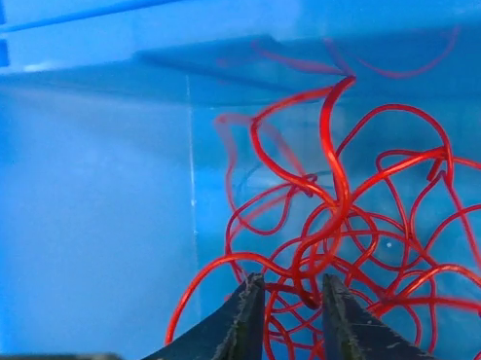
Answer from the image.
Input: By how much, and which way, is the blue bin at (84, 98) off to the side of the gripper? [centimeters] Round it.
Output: About 8 cm left.
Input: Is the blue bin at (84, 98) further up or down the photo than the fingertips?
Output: In the photo, the blue bin at (84, 98) appears further up.
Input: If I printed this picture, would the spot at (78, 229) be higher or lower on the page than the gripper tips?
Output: The spot at (78, 229) is higher in the picture.
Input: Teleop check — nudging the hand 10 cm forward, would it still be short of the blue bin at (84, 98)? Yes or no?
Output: No
